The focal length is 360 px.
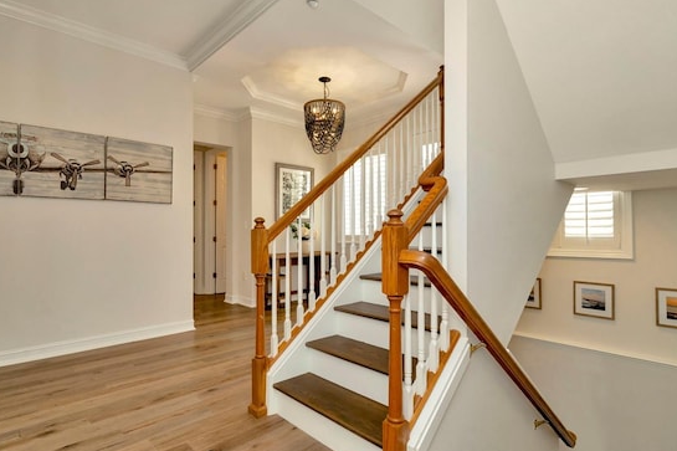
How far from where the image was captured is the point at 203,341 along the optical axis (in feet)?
11.7

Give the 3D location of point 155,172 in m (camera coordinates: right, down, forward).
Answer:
(-1.89, -0.55, 3.80)

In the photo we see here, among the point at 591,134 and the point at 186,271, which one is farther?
the point at 186,271

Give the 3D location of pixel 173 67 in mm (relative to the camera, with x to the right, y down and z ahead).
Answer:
(-1753, -1668, 3936)

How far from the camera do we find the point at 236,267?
213 inches

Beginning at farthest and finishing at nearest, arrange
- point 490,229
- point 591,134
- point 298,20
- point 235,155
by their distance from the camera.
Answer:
1. point 235,155
2. point 298,20
3. point 591,134
4. point 490,229

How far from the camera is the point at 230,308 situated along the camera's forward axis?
5.08m

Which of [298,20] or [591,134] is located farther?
[298,20]

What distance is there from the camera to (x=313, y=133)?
4.07 meters

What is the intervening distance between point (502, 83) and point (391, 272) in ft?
4.64

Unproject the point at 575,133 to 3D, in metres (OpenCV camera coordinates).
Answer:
(1.55, -0.60, 2.37)

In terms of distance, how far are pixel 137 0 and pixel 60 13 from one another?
75cm

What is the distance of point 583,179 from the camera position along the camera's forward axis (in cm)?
261

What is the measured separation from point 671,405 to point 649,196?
1962 mm

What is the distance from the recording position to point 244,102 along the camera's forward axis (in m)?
5.02

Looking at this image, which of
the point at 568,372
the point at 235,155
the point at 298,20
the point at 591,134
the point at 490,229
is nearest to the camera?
the point at 490,229

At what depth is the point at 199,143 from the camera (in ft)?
17.0

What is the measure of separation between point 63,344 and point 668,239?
5672 mm

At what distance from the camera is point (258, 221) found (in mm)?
2146

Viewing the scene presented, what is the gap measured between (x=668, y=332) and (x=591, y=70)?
288 centimetres

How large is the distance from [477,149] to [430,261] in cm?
78

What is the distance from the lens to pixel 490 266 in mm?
1960

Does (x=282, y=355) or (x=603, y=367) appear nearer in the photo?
(x=282, y=355)
